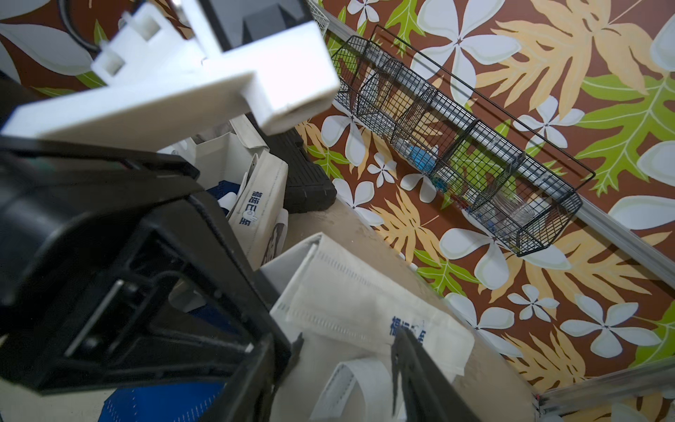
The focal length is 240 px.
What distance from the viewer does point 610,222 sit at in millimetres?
451

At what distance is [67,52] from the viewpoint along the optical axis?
44.9 centimetres

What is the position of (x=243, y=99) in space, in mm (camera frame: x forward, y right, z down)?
(86, -34, -37)

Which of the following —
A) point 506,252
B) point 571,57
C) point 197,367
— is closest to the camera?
point 197,367

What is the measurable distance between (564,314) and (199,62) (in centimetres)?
81.1

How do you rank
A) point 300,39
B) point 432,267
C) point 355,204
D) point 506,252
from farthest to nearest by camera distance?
point 355,204 > point 432,267 > point 506,252 > point 300,39

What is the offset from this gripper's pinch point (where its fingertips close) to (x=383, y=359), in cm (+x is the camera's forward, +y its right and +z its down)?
(2.7, 2.4, 2.1)

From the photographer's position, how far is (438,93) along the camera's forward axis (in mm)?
551

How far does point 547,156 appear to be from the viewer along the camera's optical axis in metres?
0.493

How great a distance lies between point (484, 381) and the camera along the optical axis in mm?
573

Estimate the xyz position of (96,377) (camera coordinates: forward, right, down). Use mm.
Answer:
(76, -78, 50)

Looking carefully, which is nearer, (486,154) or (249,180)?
(249,180)

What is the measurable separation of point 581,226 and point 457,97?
0.368 m

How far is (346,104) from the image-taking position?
72.5cm

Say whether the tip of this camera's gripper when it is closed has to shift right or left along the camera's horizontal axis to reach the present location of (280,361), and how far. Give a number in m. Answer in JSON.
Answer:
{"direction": "left", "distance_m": 0.022}

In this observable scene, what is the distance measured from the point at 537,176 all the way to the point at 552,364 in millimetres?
473

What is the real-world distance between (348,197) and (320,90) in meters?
0.754

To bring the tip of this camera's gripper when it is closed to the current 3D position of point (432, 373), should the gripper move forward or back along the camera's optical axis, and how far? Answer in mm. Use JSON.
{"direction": "back", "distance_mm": 24}

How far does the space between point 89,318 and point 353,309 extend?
92 mm

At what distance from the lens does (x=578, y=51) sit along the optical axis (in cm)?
42.6

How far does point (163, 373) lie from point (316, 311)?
60 millimetres

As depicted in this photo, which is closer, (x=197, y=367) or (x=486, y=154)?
(x=197, y=367)

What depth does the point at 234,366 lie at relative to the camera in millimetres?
98

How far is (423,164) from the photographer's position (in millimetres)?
506

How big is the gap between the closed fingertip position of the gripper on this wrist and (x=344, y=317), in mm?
16

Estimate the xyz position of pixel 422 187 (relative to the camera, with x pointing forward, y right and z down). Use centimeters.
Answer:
(67.1, 24.5, -5.9)
